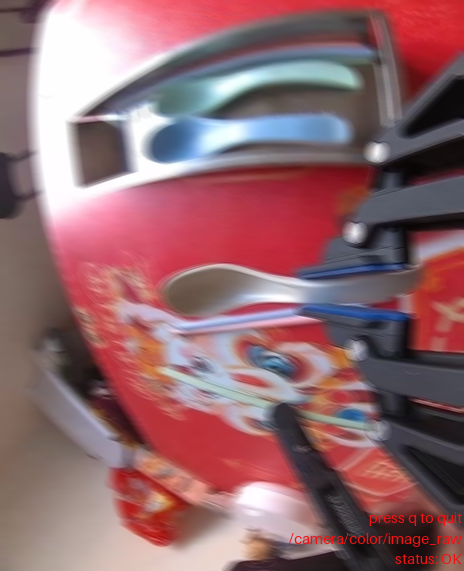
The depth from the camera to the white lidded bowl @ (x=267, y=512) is 34 centimeters.
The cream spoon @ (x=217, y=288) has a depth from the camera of 14 centimeters.
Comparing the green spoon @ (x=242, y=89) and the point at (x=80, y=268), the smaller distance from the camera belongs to the green spoon @ (x=242, y=89).
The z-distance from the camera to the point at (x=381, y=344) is 7 centimeters.
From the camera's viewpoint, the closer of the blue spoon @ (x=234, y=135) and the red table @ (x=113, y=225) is the blue spoon.
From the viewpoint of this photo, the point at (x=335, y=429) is 26 centimeters away.
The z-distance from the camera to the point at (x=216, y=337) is 28 centimeters.
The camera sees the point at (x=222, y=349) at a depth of 28 centimeters.
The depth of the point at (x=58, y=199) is 33 centimeters.
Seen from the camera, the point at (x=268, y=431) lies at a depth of 32 centimeters.
